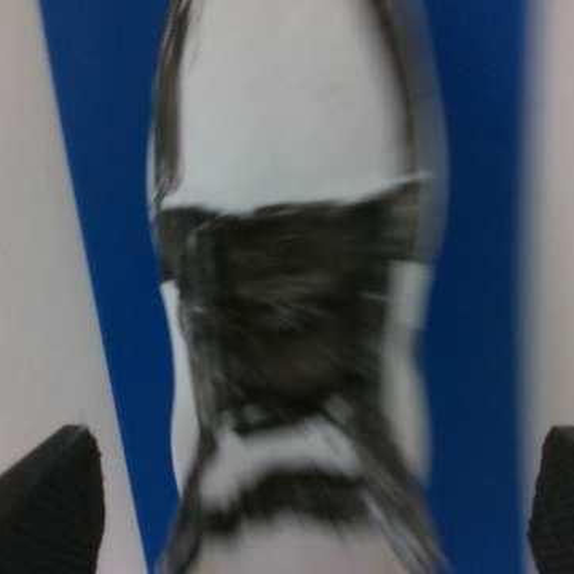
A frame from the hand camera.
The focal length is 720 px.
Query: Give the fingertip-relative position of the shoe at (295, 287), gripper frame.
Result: 0.2 in left, 1.1 in up and 0.6 in forward in the hand's frame.
